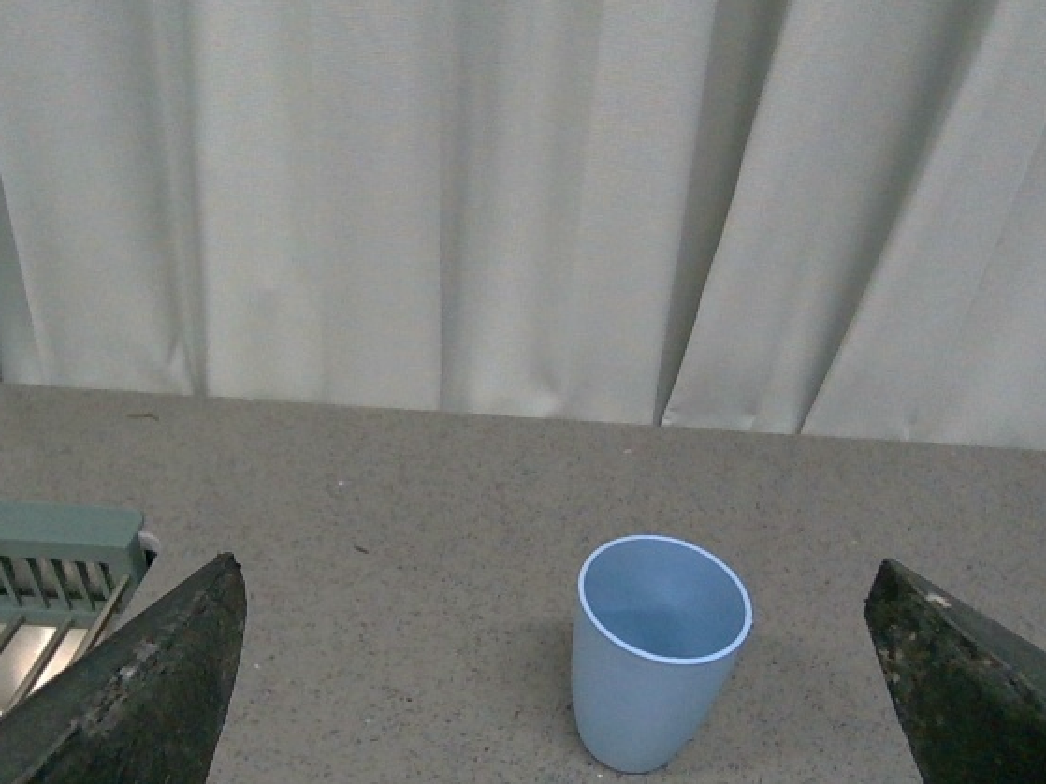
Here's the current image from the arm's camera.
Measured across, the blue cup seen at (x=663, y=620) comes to 0.075 meters.
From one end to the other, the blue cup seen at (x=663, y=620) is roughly 0.110 meters.
